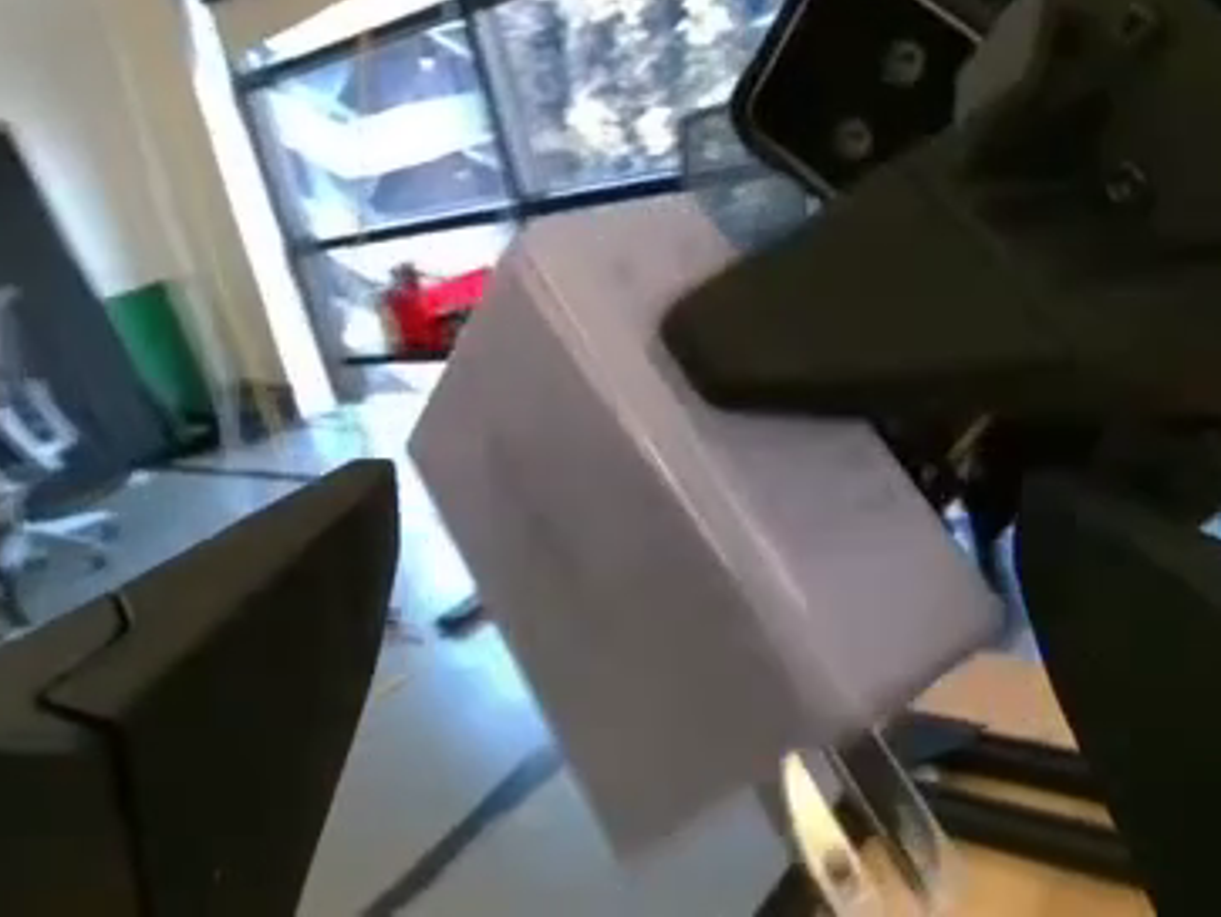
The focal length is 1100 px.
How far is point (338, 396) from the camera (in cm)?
521.7
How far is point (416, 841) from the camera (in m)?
2.116
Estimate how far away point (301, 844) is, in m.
0.086
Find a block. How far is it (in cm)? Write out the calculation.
Position in the image: (659, 514)
Edge pixels: (527, 228), (818, 745)
Apparent span = √((818 - 527)² + (745 - 228)²) = 593 px
Actual span ≈ 5.3 cm
Distance = focal length · actual span / apparent span = 1100 · 5.3 / 593 = 9.8 cm
